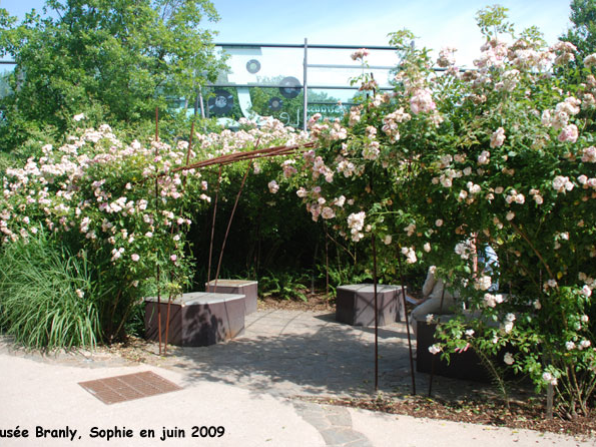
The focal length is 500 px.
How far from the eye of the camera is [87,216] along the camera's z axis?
227 inches

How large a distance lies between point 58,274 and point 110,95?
840cm

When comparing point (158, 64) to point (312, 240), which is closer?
point (312, 240)

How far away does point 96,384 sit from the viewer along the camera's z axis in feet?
15.0

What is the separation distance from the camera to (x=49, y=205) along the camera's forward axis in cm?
627

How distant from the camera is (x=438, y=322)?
469cm

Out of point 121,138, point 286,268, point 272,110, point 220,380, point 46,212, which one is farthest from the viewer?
point 272,110

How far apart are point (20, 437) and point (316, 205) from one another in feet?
9.49

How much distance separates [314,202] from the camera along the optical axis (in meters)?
4.63

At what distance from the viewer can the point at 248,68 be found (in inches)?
627

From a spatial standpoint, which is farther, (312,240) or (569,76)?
(312,240)

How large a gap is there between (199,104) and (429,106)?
13.3 m

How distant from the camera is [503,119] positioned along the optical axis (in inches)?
140

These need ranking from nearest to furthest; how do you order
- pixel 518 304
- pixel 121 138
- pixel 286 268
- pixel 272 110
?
pixel 518 304 < pixel 121 138 < pixel 286 268 < pixel 272 110

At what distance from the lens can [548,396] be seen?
388 centimetres

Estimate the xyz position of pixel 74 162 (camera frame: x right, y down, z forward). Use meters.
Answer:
(-3.02, -0.82, 6.69)

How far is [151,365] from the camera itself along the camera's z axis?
210 inches

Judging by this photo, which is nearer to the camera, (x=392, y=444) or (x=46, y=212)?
(x=392, y=444)

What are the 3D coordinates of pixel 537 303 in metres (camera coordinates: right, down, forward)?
(1.85, 0.62, 3.85)

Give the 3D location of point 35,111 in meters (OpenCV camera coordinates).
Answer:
(-6.84, -2.91, 12.88)

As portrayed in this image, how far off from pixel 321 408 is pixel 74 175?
4056 mm

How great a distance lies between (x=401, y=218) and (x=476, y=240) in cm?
71

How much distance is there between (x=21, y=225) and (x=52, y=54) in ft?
26.0
